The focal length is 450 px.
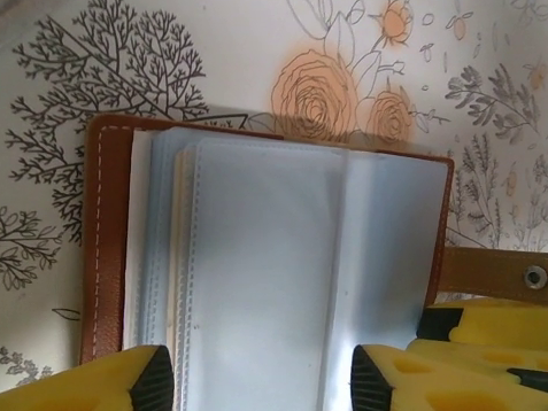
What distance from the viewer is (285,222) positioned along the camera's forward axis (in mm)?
128

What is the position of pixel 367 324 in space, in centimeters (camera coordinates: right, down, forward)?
(3.4, 4.3, 16.4)

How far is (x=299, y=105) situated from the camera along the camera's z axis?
144 millimetres

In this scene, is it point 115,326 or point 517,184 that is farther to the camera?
point 517,184

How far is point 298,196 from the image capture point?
5.16 inches

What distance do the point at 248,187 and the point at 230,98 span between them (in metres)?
0.028

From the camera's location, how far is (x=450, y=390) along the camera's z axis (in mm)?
71

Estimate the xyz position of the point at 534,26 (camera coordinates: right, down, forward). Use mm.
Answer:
(145, -99, 253)

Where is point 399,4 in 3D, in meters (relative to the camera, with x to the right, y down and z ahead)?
(0.048, -0.077, 0.172)

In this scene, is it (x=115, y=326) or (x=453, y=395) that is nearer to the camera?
(x=453, y=395)

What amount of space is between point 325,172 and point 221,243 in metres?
0.043

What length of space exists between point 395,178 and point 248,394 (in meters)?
0.090

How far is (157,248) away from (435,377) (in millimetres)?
65

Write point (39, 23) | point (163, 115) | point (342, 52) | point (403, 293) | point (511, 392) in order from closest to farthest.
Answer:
point (511, 392), point (39, 23), point (163, 115), point (342, 52), point (403, 293)

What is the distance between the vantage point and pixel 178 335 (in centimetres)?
11.1

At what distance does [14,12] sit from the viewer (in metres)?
0.089

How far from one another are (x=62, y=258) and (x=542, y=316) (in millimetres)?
174

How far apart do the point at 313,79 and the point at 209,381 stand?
0.319ft

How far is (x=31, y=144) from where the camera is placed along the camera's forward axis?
0.095 metres

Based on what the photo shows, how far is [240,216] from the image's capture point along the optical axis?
0.388ft

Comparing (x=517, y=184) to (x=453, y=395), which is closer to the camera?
(x=453, y=395)

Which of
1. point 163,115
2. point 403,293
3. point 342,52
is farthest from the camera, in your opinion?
point 403,293

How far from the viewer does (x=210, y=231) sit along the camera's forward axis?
113 millimetres
